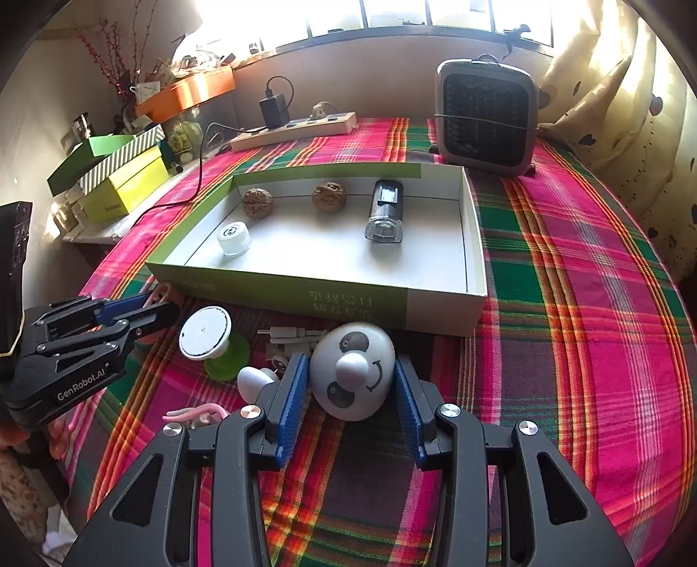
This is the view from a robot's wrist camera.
- Which of the spot at column 239, row 429 or the spot at column 408, row 293 is the shorter distance from the camera?
= spot at column 239, row 429
- Which has the larger distance to the camera, the spot at column 359, row 265 or the spot at column 348, row 511?
= spot at column 359, row 265
- How far would I have to move to get from the spot at column 362, row 391 to the spot at column 239, row 429 in a straight line? Use inches.
= 2.1
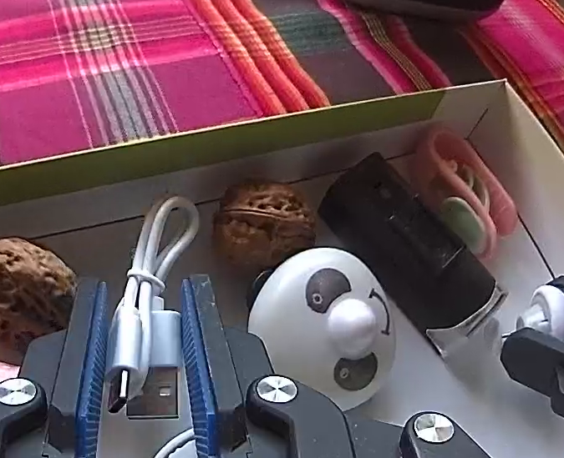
- Which has the larger distance to the camera, the spot at column 439, row 232 or the spot at column 78, row 65?
= spot at column 78, row 65
- How far would I have to move to get from the spot at column 130, row 222 to the spot at column 338, row 219 in a straight line? Use inches.
= 2.6
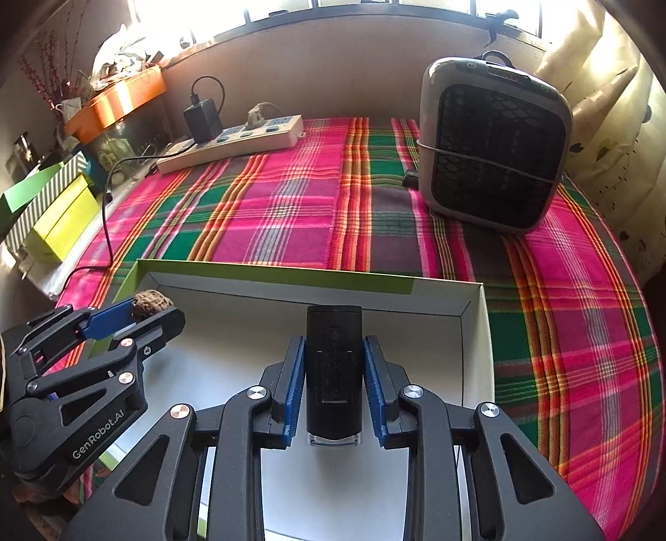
- Which has the larger distance to the camera, the spot at column 223, row 341 or the spot at column 350, row 187?
= spot at column 350, row 187
- How far would I have to move to get from the spot at column 297, row 158 to the spot at column 373, row 183 in a straight line? Use inches.
= 4.4
